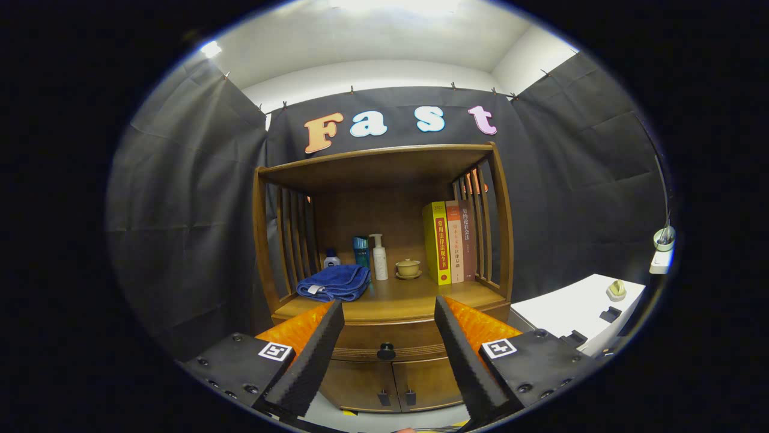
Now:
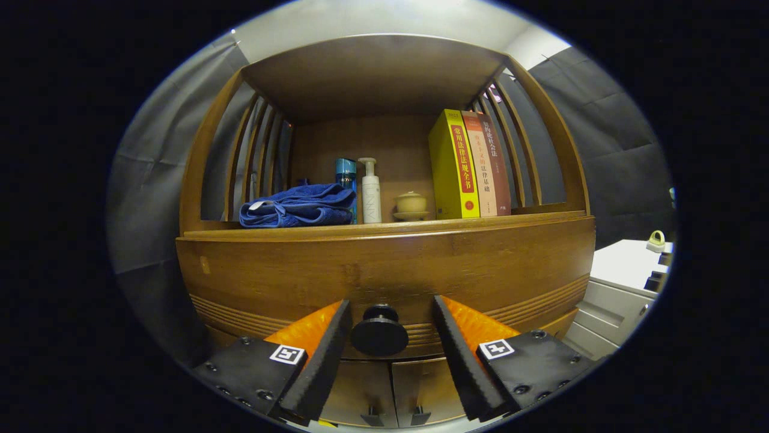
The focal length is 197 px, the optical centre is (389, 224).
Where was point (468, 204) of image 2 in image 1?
[443, 277]
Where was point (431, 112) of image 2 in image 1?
[425, 187]
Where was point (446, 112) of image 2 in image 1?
[432, 205]
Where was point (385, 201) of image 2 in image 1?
[390, 263]
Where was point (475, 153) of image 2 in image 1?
[452, 240]
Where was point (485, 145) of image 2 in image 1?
[461, 231]
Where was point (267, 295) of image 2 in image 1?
[338, 342]
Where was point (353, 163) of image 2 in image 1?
[365, 240]
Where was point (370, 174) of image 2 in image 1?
[378, 246]
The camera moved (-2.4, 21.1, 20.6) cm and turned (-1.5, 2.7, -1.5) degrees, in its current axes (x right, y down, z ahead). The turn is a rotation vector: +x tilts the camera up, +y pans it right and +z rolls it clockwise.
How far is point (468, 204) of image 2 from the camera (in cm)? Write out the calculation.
Same point in image 1: (443, 277)
Lens distortion: too large to triangulate
Depth by eye ≈ 35.6 cm
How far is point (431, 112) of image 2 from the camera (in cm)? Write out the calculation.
Same point in image 1: (425, 187)
Lens distortion: too large to triangulate
Depth by eye ≈ 50.9 cm
